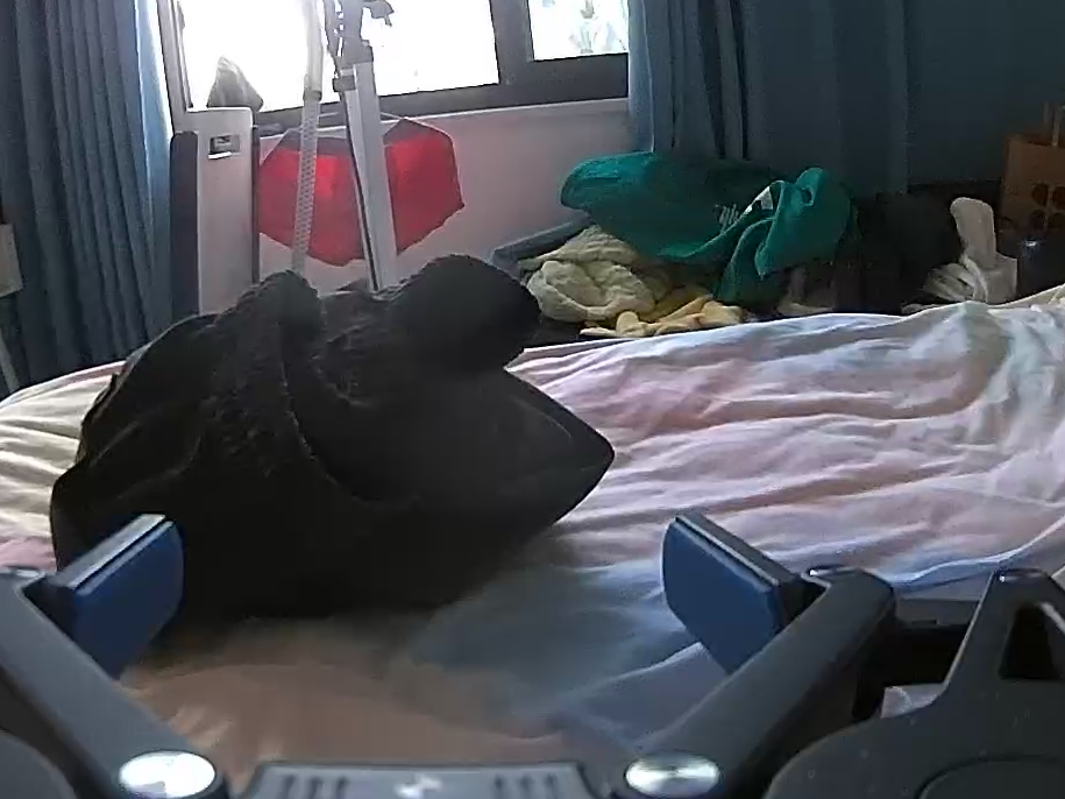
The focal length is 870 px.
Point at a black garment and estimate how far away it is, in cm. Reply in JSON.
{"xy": [340, 453], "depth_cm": 41.2}
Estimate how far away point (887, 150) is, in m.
1.688
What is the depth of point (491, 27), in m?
1.996
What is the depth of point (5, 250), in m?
1.888
